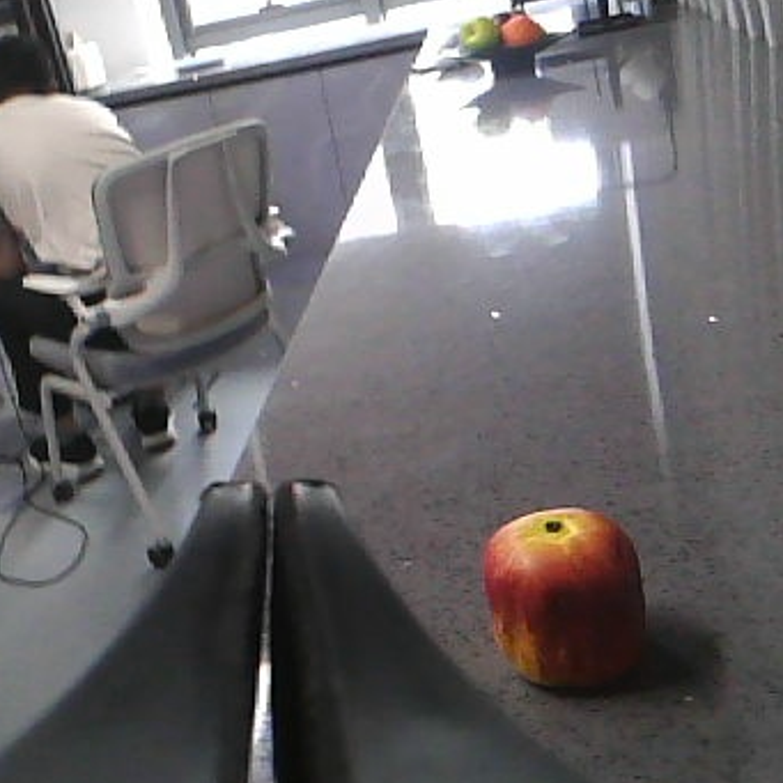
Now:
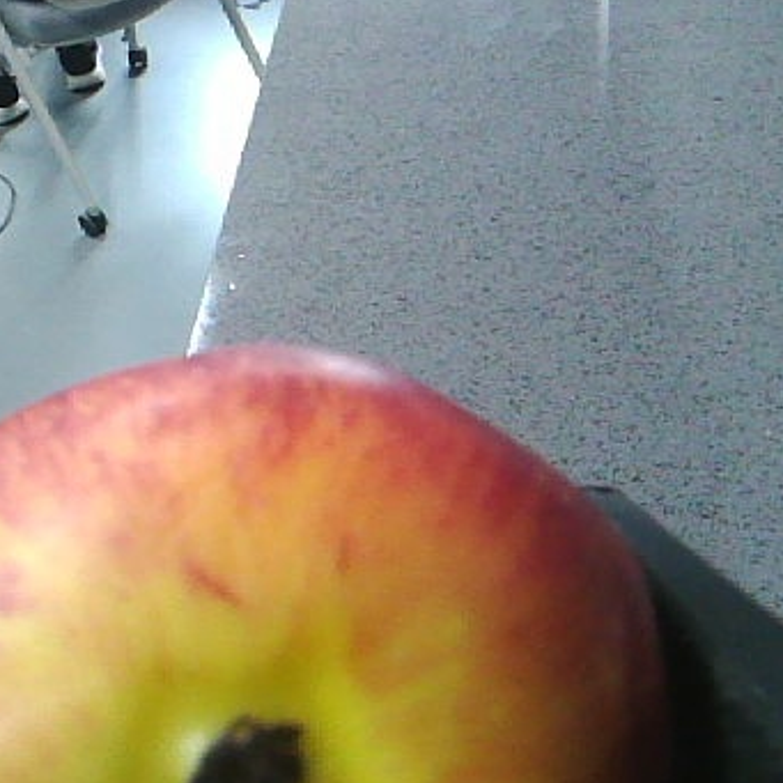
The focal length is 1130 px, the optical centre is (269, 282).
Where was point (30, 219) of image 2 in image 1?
[101, 558]
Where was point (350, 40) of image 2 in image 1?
[384, 264]
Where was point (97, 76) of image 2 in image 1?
[169, 436]
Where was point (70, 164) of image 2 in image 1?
[142, 500]
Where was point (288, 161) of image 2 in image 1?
[330, 330]
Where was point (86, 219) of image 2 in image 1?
[155, 551]
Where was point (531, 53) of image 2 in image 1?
[536, 257]
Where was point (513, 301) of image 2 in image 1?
[520, 383]
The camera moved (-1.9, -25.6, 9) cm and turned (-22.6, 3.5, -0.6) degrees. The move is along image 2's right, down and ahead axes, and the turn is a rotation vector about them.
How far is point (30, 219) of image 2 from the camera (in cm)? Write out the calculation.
Match in image 1: (101, 558)
Lens distortion: small
Corrected for the turn = (101, 558) rotated by (22.6, -3.5, 0.6) degrees = (32, 104)
Disparity in y = 104 - 219 = -115 px
Pixels from centre = 104 - 282 = -178 px
Depth = (focal length * move down - pixels from centre * move ahead) / disparity = (1130 * (-25.6) - (-178) * 9) / (-115) = (-28928 - (-1602)) / (-115) = -27326 / (-115) = 237.6 cm
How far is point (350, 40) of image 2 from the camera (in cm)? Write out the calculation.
Match in image 1: (384, 264)
Lens distortion: small
Corrected for the turn = (384, 264) rotated by (22.6, -3.5, 0.6) degrees = (324, -208)
Disparity in y = -208 - 40 = -248 px
Pixels from centre = -208 - 282 = -490 px
Depth = (focal length * move down - pixels from centre * move ahead) / disparity = (1130 * (-25.6) - (-490) * 9) / (-248) = (-28928 - (-4410)) / (-248) = -24518 / (-248) = 98.9 cm
